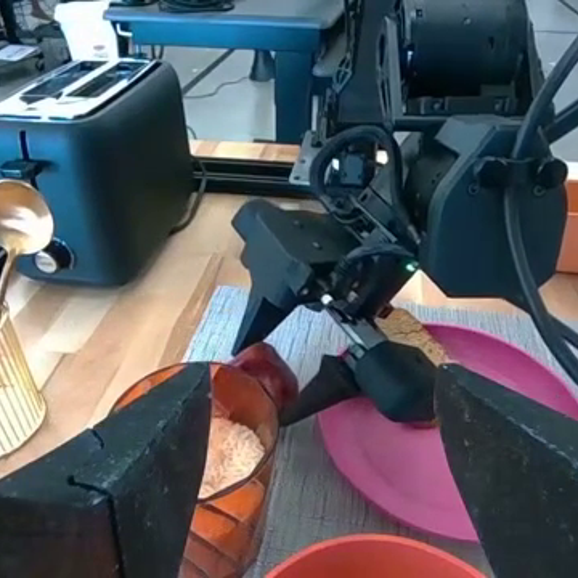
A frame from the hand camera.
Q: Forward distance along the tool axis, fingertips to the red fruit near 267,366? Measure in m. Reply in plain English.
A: Estimated 0.228m.
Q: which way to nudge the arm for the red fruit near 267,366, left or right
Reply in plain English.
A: I'm going with left.
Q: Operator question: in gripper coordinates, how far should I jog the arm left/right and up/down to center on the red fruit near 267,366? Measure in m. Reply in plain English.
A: Go 0.018m to the left and 0.116m down.
